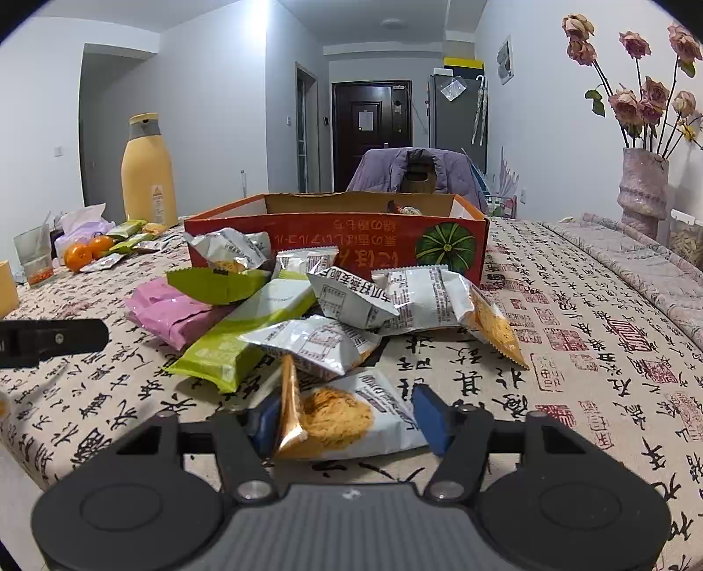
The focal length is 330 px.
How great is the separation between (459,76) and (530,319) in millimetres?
3236

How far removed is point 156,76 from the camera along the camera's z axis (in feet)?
7.35

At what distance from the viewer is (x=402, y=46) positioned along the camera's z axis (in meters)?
3.25

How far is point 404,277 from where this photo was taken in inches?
9.35

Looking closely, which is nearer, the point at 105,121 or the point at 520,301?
the point at 520,301

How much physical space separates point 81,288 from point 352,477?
473 mm

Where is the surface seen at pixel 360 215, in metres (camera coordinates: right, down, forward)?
(0.008, -0.094, 0.291)

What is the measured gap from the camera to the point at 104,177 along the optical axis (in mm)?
2832

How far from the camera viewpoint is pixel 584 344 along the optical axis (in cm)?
21.1

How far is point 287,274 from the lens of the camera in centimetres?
28.2

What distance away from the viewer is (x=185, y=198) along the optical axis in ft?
9.32

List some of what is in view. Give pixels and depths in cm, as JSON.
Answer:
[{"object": "open red cardboard box", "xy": [338, 237], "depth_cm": 30.5}, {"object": "purple jacket", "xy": [451, 171], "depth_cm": 115.7}, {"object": "silver-and-orange noodle snack packet", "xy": [343, 413], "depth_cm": 12.7}]

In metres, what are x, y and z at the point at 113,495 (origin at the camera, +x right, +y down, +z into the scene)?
(-0.046, 0.035, 0.044)

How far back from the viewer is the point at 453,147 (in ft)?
8.78

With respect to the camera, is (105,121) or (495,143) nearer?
(495,143)

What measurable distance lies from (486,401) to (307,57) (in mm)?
4349

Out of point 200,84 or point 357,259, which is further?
point 200,84

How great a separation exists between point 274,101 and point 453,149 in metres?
1.74
